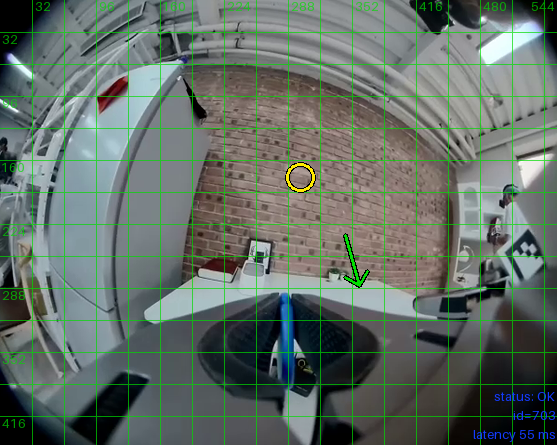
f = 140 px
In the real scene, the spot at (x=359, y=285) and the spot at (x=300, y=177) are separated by 0.84 m, point to point.
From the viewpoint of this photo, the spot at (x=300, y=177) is 0.94 m away.
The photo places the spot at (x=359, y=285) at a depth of 0.81 m.
